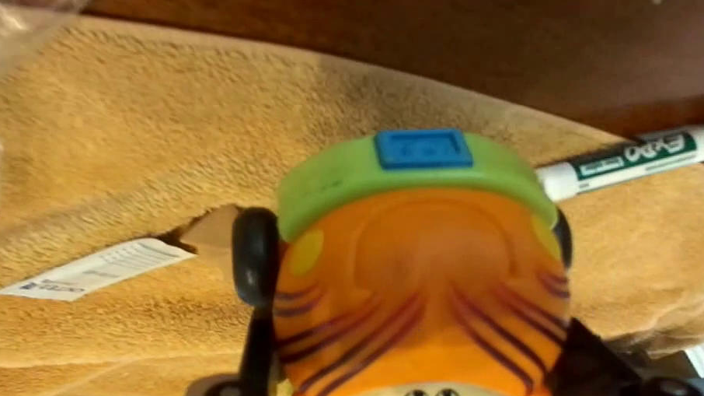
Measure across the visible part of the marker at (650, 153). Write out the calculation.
Physical size ~ 2.1 cm
Opposite edges: (645, 134), (655, 173)
Size in pixels = sqrt((655 - 645)**2 + (173 - 134)**2) = 40 px
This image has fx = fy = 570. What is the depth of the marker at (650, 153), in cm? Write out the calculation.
Distance from the camera = focal length * physical size / size in pixels = 570 * 2.1 / 40 = 29.9 cm
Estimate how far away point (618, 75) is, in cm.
25.4
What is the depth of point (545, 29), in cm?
22.3
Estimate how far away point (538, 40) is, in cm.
22.8
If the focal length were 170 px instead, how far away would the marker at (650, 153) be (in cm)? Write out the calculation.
Distance from the camera = focal length * physical size / size in pixels = 170 * 2.1 / 40 = 8.9 cm
